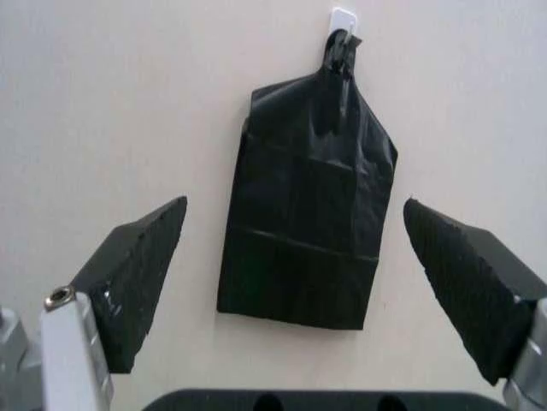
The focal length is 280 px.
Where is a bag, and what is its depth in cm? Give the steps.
Pixel: (318, 156)
Endpoints: (237, 163), (390, 189)
Size in the image = sqrt((390 - 237)**2 + (189 - 163)**2) = 155 px
True size ~ 30.9 cm
Distance = focal length * true size / size in the image = 280 * 30.9 / 155 = 55.8 cm
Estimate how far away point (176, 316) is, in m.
0.520
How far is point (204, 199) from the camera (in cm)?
50.3
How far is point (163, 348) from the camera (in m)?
0.523
